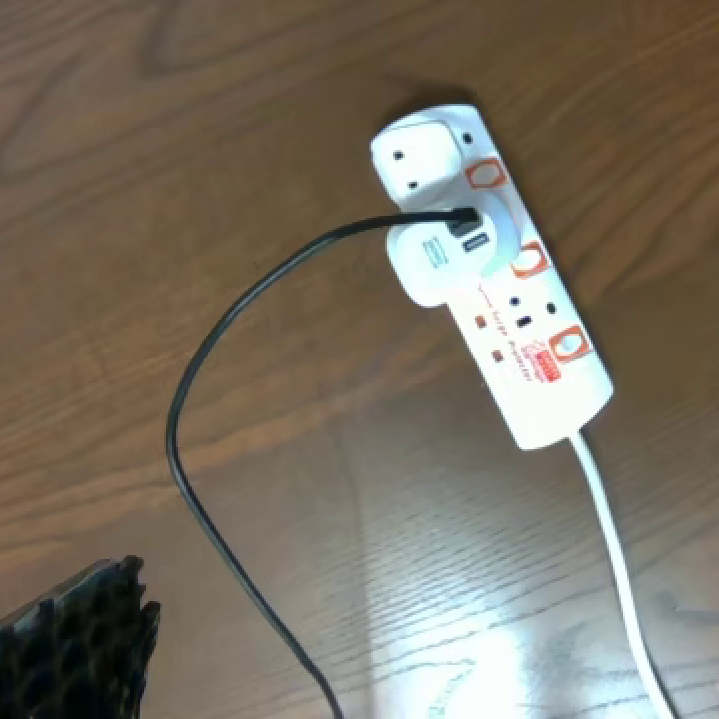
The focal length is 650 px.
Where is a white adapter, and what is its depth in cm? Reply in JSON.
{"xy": [478, 268], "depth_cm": 34.2}
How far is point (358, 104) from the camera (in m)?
0.399
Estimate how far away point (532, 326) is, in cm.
37.2
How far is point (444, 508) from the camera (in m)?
0.409
